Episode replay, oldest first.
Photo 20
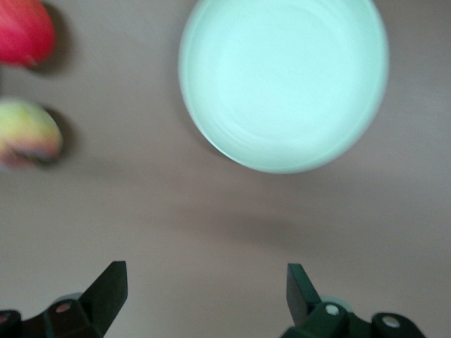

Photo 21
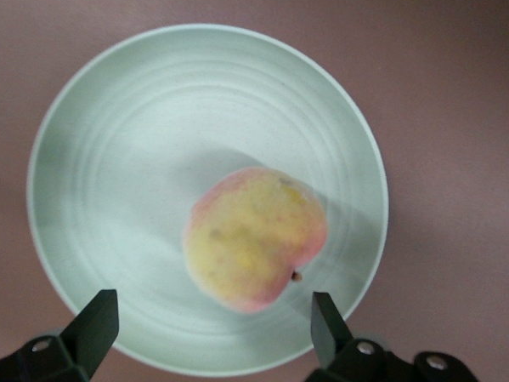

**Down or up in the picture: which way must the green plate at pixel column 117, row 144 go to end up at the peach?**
down

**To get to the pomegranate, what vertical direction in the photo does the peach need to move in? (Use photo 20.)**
up

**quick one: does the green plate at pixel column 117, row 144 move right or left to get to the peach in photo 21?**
right

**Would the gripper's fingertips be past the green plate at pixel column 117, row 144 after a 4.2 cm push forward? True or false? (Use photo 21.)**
false

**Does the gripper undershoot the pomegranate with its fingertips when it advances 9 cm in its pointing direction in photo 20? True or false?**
true

